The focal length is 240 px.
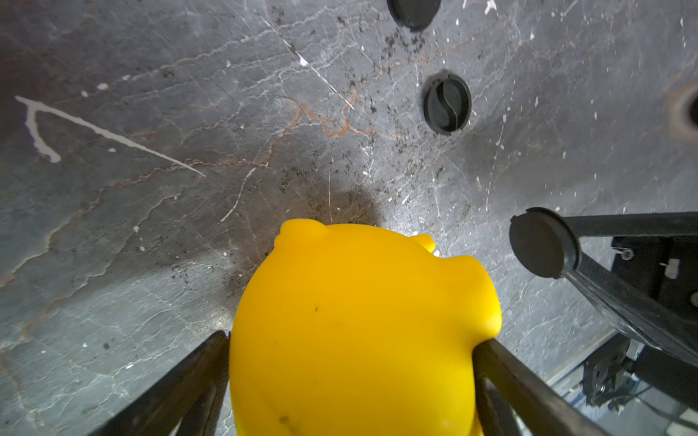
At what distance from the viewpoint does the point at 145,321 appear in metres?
0.13

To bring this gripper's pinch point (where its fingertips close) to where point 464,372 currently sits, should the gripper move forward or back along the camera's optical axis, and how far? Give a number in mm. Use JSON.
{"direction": "back", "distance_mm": 25}

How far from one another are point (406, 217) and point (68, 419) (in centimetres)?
21.2

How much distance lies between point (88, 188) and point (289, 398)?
0.408 feet

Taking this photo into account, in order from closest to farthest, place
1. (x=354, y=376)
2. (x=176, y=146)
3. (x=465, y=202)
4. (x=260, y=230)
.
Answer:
1. (x=354, y=376)
2. (x=176, y=146)
3. (x=260, y=230)
4. (x=465, y=202)

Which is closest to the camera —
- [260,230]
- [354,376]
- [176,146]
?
[354,376]

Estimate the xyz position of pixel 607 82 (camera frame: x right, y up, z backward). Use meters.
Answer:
(0.240, 0.109, -0.225)

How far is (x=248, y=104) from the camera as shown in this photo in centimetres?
12.6

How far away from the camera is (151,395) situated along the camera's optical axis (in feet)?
0.21

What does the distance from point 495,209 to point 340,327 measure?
18.7 centimetres

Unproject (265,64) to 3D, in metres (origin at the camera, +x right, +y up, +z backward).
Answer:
(-0.042, 0.069, -0.125)

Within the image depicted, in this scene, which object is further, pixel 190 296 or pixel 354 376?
pixel 190 296

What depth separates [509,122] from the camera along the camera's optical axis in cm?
19.1

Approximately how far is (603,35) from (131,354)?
406 millimetres

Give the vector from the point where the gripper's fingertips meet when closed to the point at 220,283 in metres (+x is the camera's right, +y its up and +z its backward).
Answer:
(-0.071, 0.011, -0.042)

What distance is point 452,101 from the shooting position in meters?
0.17

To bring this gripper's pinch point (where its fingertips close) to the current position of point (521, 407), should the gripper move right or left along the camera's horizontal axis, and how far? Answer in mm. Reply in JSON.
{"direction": "right", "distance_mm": 42}

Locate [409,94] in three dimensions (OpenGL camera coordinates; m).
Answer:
(0.040, 0.069, -0.157)

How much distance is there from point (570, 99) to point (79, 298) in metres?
0.36

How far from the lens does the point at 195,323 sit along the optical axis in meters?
0.14

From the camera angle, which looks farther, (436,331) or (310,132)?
(310,132)

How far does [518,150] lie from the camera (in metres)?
0.20

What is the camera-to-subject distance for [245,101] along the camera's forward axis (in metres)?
0.12

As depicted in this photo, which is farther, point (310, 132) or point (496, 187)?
point (496, 187)

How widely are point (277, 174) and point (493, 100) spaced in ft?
0.54

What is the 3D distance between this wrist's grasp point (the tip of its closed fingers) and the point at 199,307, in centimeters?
9.2

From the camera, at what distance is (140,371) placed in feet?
0.43
